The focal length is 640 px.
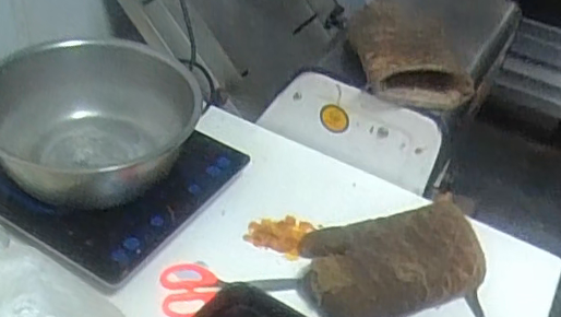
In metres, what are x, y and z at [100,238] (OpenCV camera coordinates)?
(-0.219, 0.098, 0.775)

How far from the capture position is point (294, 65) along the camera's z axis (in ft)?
4.221

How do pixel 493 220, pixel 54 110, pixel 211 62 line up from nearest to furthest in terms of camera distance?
pixel 54 110 → pixel 211 62 → pixel 493 220

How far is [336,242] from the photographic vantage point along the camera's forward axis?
2.740 feet

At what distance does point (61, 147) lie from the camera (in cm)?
86.3

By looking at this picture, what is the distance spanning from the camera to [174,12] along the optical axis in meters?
1.070

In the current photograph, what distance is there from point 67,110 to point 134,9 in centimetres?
24.8

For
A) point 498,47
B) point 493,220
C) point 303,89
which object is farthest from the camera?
point 493,220

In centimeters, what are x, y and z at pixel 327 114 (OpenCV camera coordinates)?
(7.2, -6.7, 97.5)

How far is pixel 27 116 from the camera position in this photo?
825 millimetres

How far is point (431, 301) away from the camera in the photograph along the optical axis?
787mm

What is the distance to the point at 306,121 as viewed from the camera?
0.998 m

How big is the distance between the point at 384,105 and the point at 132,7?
1.426 ft

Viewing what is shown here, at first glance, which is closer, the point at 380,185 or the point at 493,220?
the point at 380,185

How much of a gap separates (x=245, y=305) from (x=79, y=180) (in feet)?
0.784

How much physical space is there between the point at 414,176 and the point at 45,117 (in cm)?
53.5

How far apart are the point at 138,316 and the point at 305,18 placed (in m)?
0.703

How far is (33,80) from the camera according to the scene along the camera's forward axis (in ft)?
2.635

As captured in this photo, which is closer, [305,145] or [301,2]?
[305,145]

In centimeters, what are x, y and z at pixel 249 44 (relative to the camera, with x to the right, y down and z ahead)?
(-6.2, -22.8, 128.0)

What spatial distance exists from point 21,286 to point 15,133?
0.232m

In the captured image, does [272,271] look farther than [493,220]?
No

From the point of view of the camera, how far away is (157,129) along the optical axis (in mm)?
900
